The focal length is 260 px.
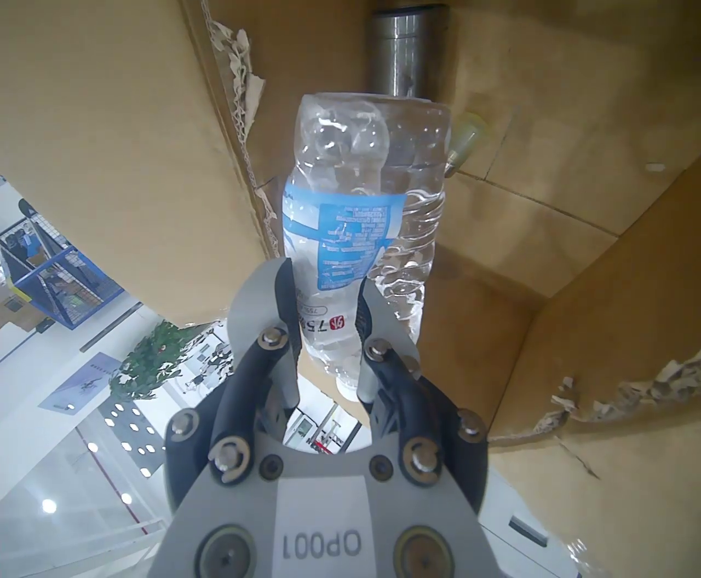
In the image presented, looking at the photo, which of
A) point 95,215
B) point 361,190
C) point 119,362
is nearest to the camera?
point 361,190

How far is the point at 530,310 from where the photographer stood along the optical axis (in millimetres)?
285

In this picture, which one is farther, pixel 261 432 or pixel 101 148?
pixel 101 148

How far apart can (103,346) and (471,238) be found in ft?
13.565

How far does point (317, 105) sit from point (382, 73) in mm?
128

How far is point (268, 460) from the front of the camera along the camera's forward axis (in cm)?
6.2

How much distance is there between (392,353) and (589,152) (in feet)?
0.691

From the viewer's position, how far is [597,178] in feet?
0.574

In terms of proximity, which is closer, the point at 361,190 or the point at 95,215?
the point at 361,190

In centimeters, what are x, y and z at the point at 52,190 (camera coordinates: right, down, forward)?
(-14.2, -4.8, 12.2)

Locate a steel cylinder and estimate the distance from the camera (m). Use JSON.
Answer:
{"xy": [408, 48], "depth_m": 0.159}

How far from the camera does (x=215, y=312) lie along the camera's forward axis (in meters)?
0.264

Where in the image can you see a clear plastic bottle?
(363, 191)

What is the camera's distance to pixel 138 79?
0.104m

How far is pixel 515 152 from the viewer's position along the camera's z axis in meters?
0.198

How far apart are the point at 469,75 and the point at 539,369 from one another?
0.762ft

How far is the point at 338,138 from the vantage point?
0.290 feet

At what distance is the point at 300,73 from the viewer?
0.146 m

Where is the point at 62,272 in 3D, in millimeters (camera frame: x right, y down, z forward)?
(-2697, -120, 2450)
